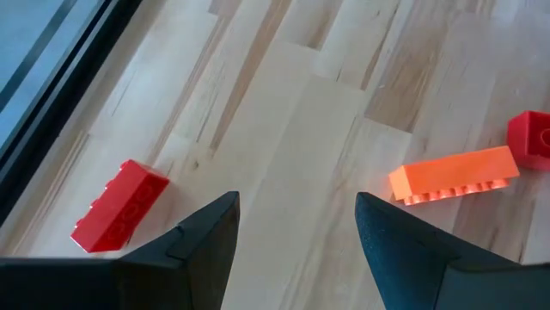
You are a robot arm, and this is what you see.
Can I get the width of the orange block at (459,175)? Measure in inches. -> 1.0
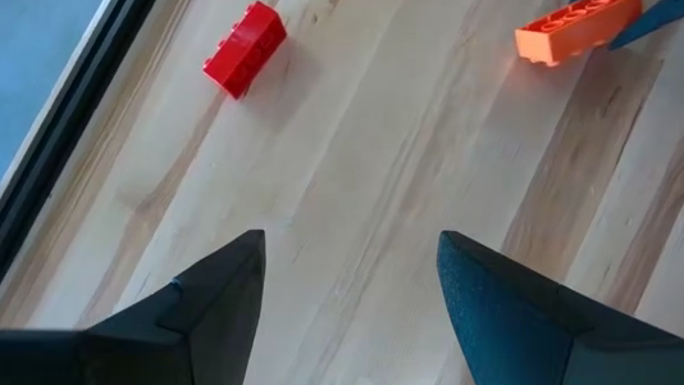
Can I get the width of the red block at (256,36)? Measure in inches. -> 1.2
